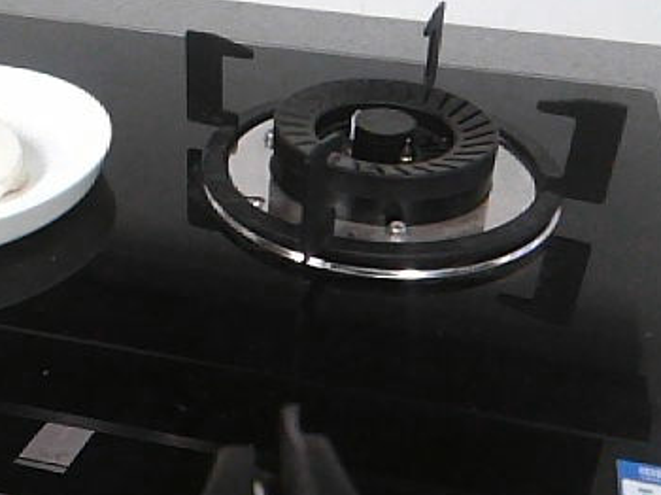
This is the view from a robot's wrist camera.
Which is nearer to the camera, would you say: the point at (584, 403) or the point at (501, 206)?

point at (584, 403)

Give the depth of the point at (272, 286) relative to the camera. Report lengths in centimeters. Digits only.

39.3

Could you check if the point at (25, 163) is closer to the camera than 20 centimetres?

no

